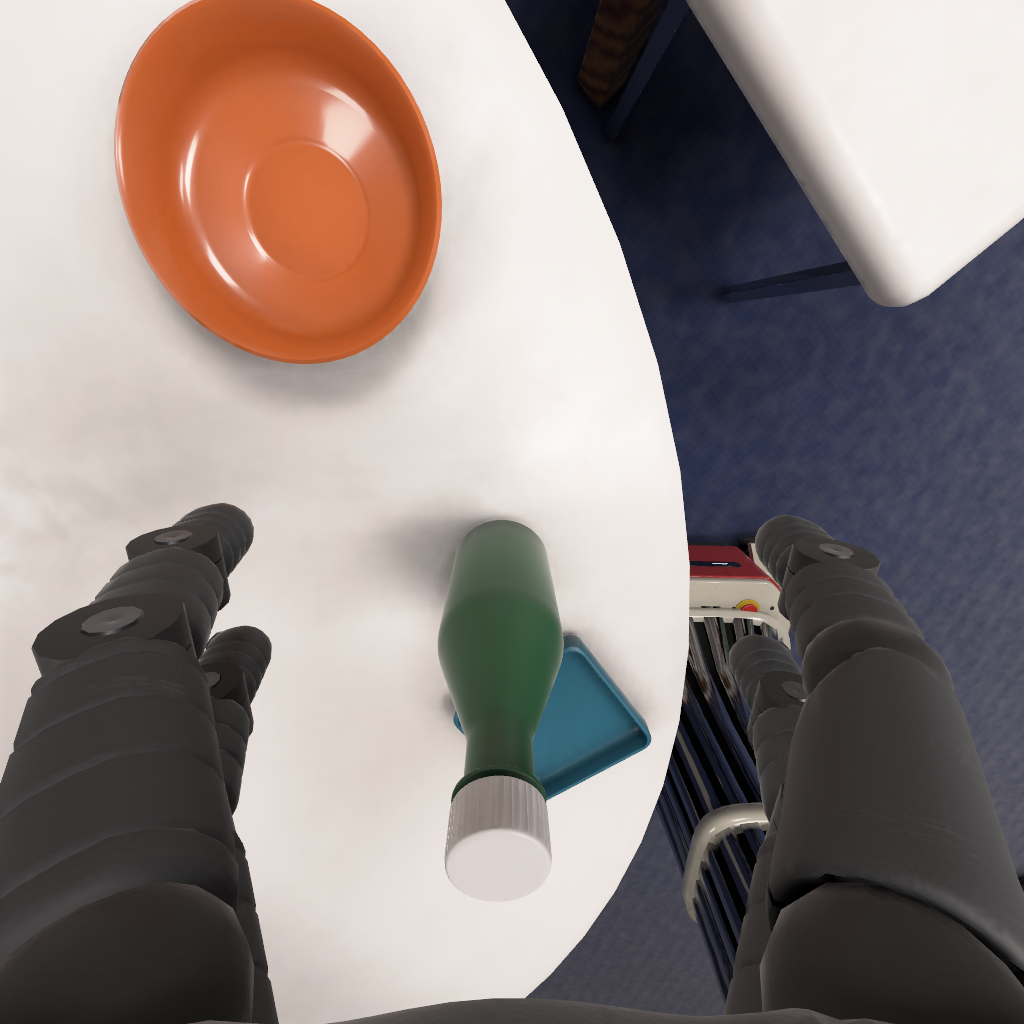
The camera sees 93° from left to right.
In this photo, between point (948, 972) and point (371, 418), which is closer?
point (948, 972)

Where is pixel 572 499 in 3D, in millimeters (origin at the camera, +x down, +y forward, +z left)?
(-7, 280, -35)

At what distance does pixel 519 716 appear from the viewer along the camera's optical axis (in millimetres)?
161

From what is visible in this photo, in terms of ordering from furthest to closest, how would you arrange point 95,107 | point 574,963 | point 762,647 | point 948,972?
point 574,963 > point 95,107 > point 762,647 > point 948,972

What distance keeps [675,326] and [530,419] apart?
832 millimetres

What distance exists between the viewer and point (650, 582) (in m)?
0.299

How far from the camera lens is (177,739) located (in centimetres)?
5.3

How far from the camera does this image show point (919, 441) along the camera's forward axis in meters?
1.051

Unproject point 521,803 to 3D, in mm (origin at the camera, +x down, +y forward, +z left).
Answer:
(78, 128, -3)

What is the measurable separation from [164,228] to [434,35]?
0.467ft

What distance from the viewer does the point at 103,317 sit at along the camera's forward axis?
0.242 metres

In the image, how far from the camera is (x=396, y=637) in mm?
311

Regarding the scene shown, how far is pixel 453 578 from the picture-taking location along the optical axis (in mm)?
239

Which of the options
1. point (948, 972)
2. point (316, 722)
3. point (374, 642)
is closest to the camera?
point (948, 972)

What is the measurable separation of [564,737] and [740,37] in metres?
0.628

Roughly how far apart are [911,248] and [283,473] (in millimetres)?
630

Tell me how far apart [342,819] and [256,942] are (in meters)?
0.356

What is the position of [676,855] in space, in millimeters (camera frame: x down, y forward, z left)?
(523, 732, -251)

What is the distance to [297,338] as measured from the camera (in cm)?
22.8

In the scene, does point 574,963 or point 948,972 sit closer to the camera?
point 948,972

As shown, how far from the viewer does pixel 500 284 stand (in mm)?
240

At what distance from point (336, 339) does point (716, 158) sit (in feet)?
3.145
